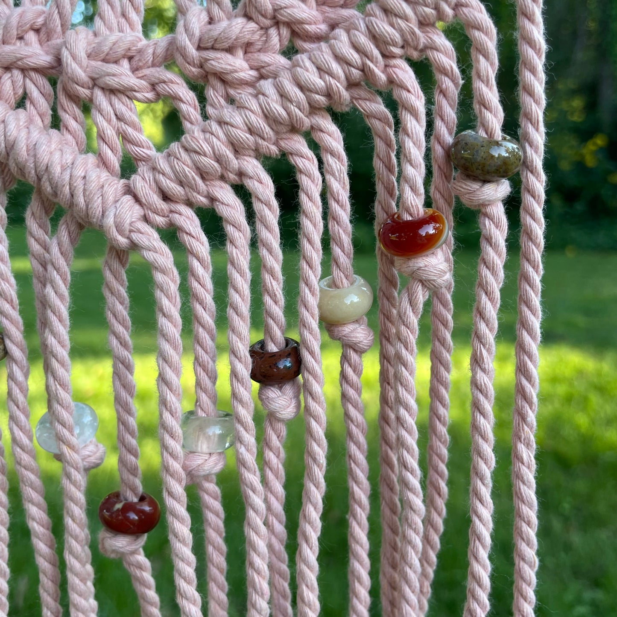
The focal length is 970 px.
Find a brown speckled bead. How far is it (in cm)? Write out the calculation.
Position in the image: (485, 156)
Edges: (451, 150), (520, 163)
Span in pixels = √((520 − 451)² + (163 − 150)²) = 70 px
Physical span ≈ 1.4 cm
Depth = focal length × physical span / span in pixels = 970 × 1.4 / 70 = 19.4 cm
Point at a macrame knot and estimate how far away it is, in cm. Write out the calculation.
Position in the image: (479, 191)
Edges: (451, 188), (509, 194)
Span in pixels = √((509 − 451)² + (194 − 188)²) = 58 px
Physical span ≈ 1.2 cm
Depth = focal length × physical span / span in pixels = 970 × 1.2 / 58 = 20.1 cm
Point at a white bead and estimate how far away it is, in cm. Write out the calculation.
Position in the image: (79, 423)
Edges: (36, 439), (98, 417)
Span in pixels = √((98 − 36)² + (439 − 417)²) = 66 px
Physical span ≈ 1.4 cm
Depth = focal length × physical span / span in pixels = 970 × 1.4 / 66 = 20.6 cm
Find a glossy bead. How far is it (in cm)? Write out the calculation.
Position in the image: (413, 234)
Edges: (379, 241), (447, 227)
Span in pixels = √((447 − 379)² + (241 − 227)²) = 69 px
Physical span ≈ 1.4 cm
Depth = focal length × physical span / span in pixels = 970 × 1.4 / 69 = 19.7 cm
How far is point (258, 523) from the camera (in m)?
0.201
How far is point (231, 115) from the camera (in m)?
0.195
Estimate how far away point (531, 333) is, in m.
0.196
